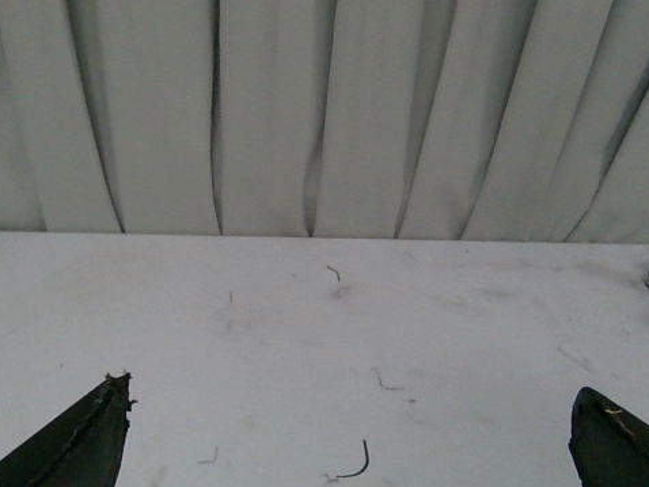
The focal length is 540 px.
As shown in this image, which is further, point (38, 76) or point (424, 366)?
point (38, 76)

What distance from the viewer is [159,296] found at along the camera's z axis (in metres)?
0.57

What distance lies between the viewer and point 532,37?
0.57 metres

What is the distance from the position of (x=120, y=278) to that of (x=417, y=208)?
366 mm

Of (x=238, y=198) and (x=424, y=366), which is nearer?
(x=424, y=366)

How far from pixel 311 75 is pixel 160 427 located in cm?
38.2

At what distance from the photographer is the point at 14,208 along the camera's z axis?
653 mm

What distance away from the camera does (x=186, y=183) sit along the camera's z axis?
2.096 feet

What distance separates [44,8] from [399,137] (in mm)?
388

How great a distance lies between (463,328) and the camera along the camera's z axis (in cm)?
55.6

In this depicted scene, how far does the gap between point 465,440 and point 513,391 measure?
8.3 cm

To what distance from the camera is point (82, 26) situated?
1.784 feet

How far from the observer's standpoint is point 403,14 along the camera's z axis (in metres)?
0.55

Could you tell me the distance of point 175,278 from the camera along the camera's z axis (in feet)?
1.97

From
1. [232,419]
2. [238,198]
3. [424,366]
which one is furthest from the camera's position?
[238,198]

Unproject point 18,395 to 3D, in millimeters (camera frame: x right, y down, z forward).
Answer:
(-256, 127, 431)

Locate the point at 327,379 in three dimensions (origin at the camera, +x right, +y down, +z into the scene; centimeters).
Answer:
(0.3, 12.1, 47.7)

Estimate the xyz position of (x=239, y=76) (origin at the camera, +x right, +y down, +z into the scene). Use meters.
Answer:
(-0.090, -0.175, 0.573)

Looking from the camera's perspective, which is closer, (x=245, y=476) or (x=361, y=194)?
(x=245, y=476)

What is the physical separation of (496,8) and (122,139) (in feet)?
1.37

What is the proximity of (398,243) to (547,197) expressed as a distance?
0.623 feet

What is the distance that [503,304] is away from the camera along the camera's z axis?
601mm

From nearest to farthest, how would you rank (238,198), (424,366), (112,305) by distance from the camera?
(424,366) < (112,305) < (238,198)
